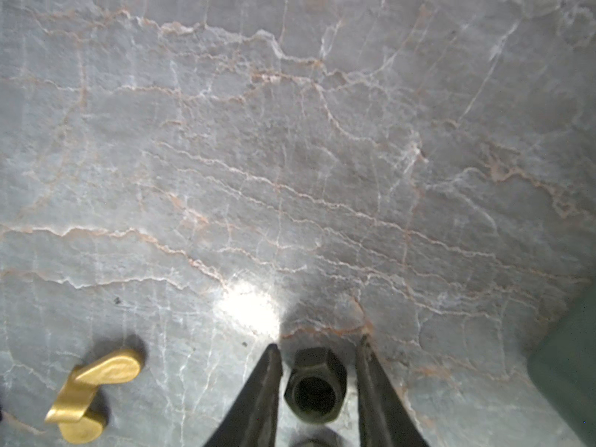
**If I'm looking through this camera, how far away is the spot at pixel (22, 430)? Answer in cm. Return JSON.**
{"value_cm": 14}

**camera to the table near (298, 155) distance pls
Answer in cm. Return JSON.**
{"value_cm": 9}

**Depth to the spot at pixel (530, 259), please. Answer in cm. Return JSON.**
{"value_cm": 8}

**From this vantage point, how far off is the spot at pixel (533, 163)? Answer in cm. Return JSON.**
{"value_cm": 8}

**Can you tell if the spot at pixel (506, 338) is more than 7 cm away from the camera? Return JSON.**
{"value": true}

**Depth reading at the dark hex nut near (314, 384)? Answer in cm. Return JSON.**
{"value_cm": 10}

